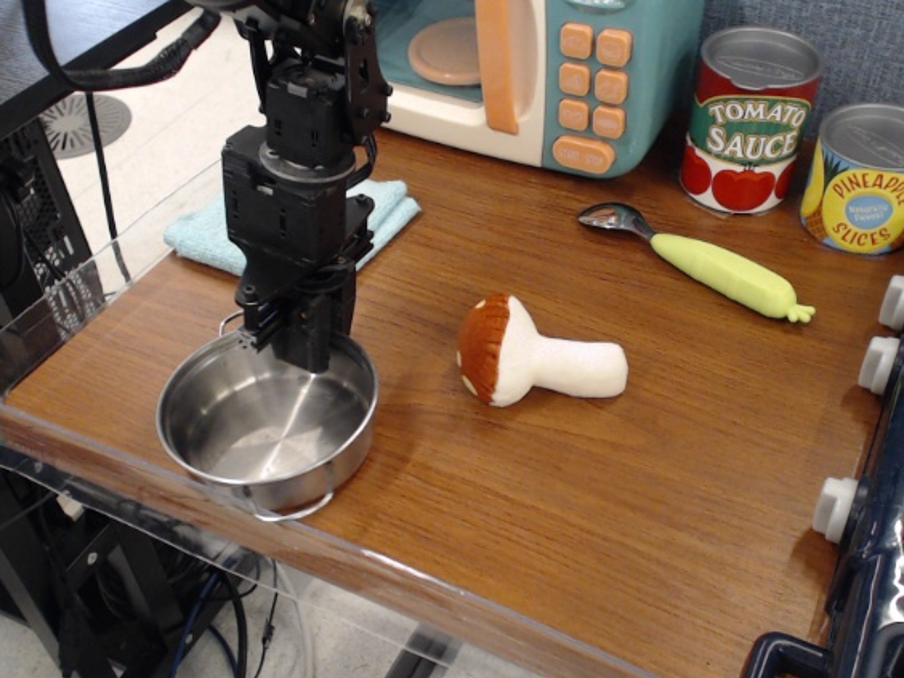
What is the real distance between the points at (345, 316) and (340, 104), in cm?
11.4
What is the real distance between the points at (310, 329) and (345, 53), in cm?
12.8
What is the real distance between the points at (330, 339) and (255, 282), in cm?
7.6
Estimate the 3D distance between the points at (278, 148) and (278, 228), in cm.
3.7
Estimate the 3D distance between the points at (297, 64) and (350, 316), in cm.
12.7
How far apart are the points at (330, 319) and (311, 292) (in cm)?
4.0
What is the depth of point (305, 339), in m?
0.446
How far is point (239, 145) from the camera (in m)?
0.412
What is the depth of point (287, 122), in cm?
39.2
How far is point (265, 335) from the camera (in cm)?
42.3
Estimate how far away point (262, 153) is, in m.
0.406
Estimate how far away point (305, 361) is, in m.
0.468
